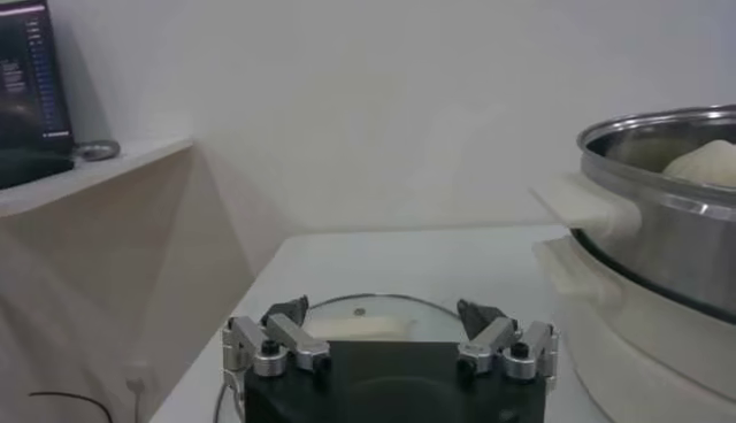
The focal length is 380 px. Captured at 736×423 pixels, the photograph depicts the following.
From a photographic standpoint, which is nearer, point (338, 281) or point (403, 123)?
point (338, 281)

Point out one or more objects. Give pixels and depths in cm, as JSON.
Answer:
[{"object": "monitor", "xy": [29, 93], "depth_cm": 65.5}]

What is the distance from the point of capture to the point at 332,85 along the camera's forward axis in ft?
2.058

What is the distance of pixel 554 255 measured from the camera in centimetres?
30.9

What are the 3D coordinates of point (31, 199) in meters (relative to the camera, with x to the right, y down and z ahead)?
(-0.393, -0.016, 0.435)

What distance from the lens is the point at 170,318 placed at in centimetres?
87.0

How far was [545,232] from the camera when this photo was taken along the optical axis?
2.019 feet

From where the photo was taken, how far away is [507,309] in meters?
0.457

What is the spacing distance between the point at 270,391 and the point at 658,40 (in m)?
0.672

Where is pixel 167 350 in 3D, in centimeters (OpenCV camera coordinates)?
(-49.1, 33.1, 91.0)

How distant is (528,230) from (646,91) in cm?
26.7

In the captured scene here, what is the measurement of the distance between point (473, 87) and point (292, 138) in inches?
12.45

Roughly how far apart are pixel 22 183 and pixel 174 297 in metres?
0.431

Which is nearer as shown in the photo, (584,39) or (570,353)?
(570,353)

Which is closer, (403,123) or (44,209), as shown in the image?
(403,123)

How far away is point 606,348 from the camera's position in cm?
29.1

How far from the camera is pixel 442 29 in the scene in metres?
0.571

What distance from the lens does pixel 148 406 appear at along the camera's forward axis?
3.267ft
